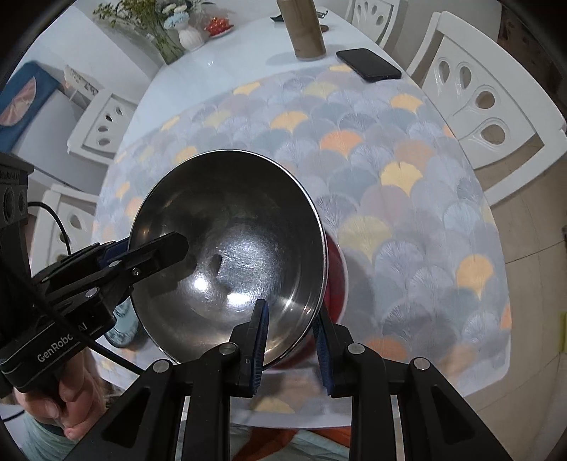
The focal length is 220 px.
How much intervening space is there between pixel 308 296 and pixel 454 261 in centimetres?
19.3

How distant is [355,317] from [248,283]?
0.126 metres

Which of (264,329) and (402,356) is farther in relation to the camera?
(402,356)

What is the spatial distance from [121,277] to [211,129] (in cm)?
34.2

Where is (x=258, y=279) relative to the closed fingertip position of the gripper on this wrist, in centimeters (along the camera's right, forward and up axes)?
(-1.8, 1.1, 1.8)

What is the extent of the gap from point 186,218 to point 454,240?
0.862ft

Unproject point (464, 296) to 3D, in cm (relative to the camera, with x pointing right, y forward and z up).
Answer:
(19.7, 17.7, -5.0)

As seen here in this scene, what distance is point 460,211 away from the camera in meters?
0.195

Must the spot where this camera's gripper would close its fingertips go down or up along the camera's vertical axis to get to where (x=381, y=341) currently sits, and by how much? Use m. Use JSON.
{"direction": "down", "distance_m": 0.056}

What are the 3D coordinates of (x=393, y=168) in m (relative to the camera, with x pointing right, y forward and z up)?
(0.132, 0.231, 0.101)

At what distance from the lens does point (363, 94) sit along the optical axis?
0.876 feet

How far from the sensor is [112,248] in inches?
4.64

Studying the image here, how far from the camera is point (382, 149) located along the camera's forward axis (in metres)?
0.240

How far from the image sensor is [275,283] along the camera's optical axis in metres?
0.133

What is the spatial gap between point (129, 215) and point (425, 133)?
0.523m

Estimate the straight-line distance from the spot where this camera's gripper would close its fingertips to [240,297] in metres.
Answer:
0.036

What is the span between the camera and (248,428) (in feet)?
0.733

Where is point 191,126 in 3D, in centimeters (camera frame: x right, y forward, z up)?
(-18.4, 35.2, 24.5)

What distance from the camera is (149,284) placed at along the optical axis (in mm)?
122

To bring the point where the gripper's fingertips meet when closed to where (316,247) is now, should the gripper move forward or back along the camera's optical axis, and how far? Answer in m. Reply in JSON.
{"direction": "back", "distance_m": 0.024}

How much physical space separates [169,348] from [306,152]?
265mm

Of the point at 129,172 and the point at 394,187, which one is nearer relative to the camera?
the point at 394,187

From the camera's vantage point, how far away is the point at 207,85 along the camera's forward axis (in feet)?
1.327

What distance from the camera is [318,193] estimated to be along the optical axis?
0.820 feet

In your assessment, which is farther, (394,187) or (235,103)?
(235,103)

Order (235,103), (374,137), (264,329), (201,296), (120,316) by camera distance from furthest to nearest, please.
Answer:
(235,103) → (120,316) → (374,137) → (201,296) → (264,329)

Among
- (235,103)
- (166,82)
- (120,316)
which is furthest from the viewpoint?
(166,82)
